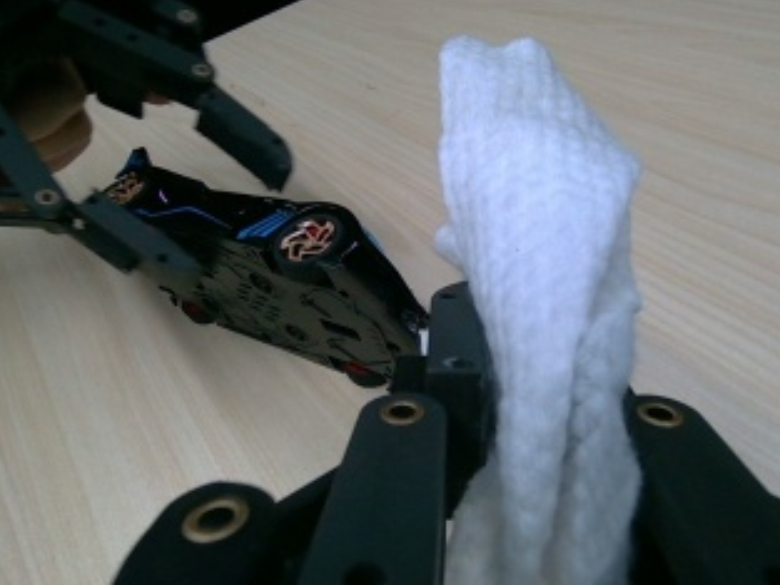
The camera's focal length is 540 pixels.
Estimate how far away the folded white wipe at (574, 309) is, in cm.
8.7
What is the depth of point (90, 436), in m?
0.200
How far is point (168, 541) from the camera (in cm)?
5.4
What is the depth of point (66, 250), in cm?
28.9
